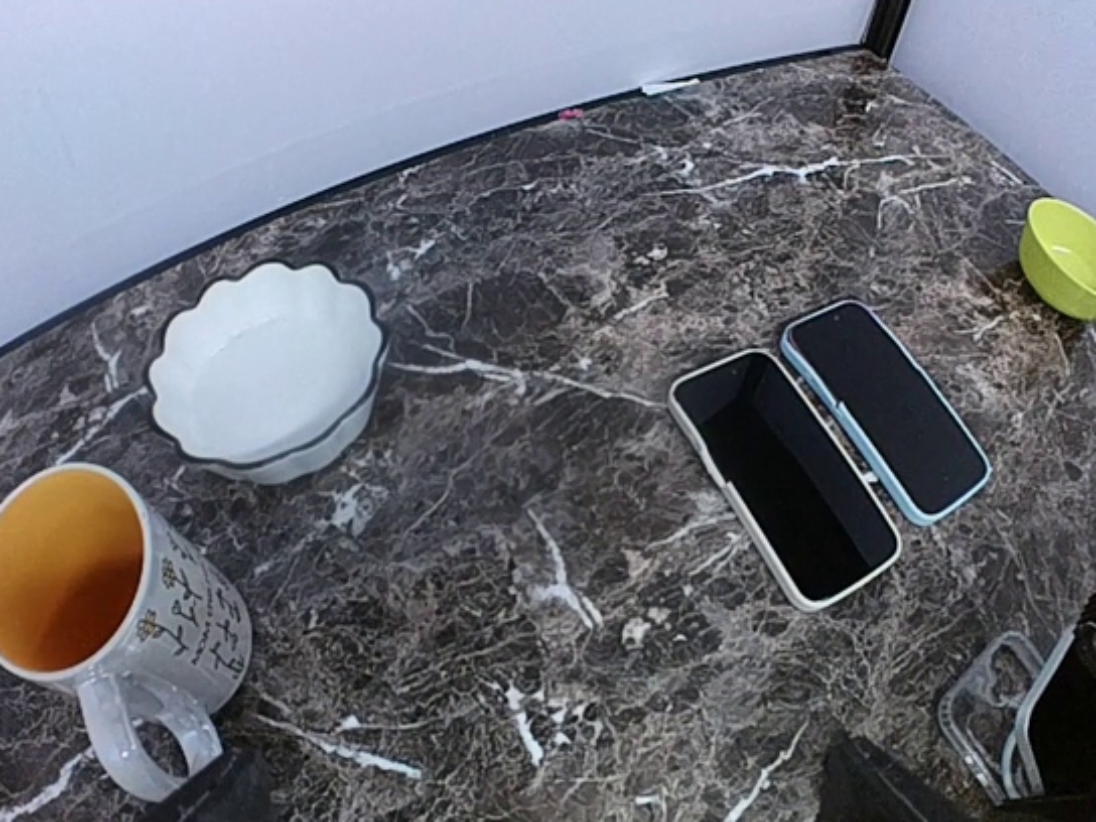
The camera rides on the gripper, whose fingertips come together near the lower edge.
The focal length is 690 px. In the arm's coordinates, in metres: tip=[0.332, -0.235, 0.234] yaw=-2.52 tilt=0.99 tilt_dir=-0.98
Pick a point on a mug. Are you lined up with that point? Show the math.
Mug: pixel (95, 615)
Spot straight below the gripper: (528, 812)
Error right in the picture ~ -0.200 m
Error up in the picture ~ 0.069 m
Picture right, in the arm's axes = (cos(yaw), sin(yaw)) = (cos(-2.52), sin(-2.52)) = (-0.813, -0.582)
Picture up, in the arm's axes = (-sin(yaw), cos(yaw)) = (0.582, -0.813)
Move = error right * picture right + error up * picture up = -0.200 * (-0.813, -0.582) + 0.069 * (0.582, -0.813) = (0.203, 0.060) m
Target = tip + move = (0.332, -0.235) + (0.203, 0.060) = (0.535, -0.175) m
Distance to move = sqrt(0.203**2 + 0.060**2) = 0.212 m
Lined up (within 0.02 m)? 0.212 >= 0.02, so no
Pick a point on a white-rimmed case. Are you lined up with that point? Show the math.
White-rimmed case: pixel (784, 476)
Spot straight below the gripper: (528, 812)
Error right in the picture ~ 0.141 m
Error up in the picture ~ 0.165 m
Picture right, in the arm's axes = (cos(yaw), sin(yaw)) = (cos(-2.52), sin(-2.52)) = (-0.813, -0.582)
Picture up, in the arm's axes = (-sin(yaw), cos(yaw)) = (0.582, -0.813)
Move = error right * picture right + error up * picture up = 0.141 * (-0.813, -0.582) + 0.165 * (0.582, -0.813) = (-0.019, -0.216) m
Target = tip + move = (0.332, -0.235) + (-0.019, -0.216) = (0.313, -0.451) m
Distance to move = sqrt((-0.019)**2 + (-0.216)**2) = 0.217 m
Lined up (within 0.02 m)? 0.217 >= 0.02, so no
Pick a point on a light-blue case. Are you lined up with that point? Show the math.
Light-blue case: pixel (885, 407)
Spot straight below the gripper: (528, 812)
Error right in the picture ~ 0.218 m
Error up in the picture ~ 0.209 m
Picture right, in the arm's axes = (cos(yaw), sin(yaw)) = (cos(-2.52), sin(-2.52)) = (-0.813, -0.582)
Picture up, in the arm's axes = (-sin(yaw), cos(yaw)) = (0.582, -0.813)
Move = error right * picture right + error up * picture up = 0.218 * (-0.813, -0.582) + 0.209 * (0.582, -0.813) = (-0.056, -0.297) m
Target = tip + move = (0.332, -0.235) + (-0.056, -0.297) = (0.276, -0.532) m
Distance to move = sqrt((-0.056)**2 + (-0.297)**2) = 0.302 m
Lined up (within 0.02 m)? 0.302 >= 0.02, so no
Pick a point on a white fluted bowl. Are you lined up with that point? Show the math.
White fluted bowl: pixel (266, 369)
Spot straight below the gripper: (528, 812)
Error right in the picture ~ -0.152 m
Error up in the picture ~ 0.236 m
Picture right, in the arm's axes = (cos(yaw), sin(yaw)) = (cos(-2.52), sin(-2.52)) = (-0.813, -0.582)
Picture up, in the arm's axes = (-sin(yaw), cos(yaw)) = (0.582, -0.813)
Move = error right * picture right + error up * picture up = -0.152 * (-0.813, -0.582) + 0.236 * (0.582, -0.813) = (0.261, -0.103) m
Target = tip + move = (0.332, -0.235) + (0.261, -0.103) = (0.593, -0.338) m
Distance to move = sqrt(0.261**2 + (-0.103)**2) = 0.281 m
Lined up (within 0.02 m)? 0.281 >= 0.02, so no
